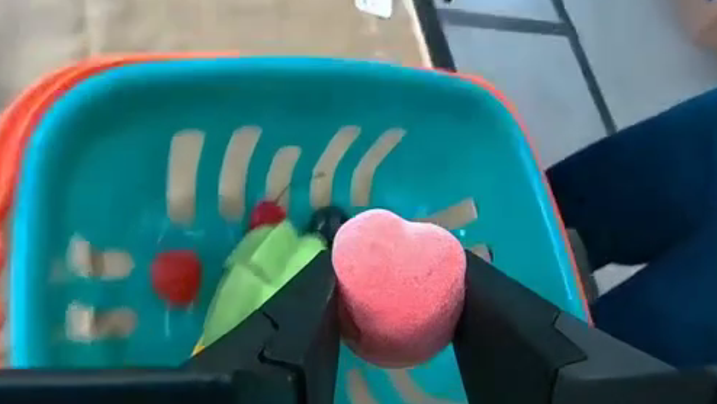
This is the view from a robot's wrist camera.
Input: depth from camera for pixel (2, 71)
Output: About 23.4cm.
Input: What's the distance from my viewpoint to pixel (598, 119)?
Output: Pixel (598, 119) sits about 192.5cm away.
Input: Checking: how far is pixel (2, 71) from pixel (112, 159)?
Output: About 11.4cm apart.
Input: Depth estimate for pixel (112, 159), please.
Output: Roughly 17.8cm.
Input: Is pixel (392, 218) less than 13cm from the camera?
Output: Yep
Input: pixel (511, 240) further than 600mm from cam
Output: Nope
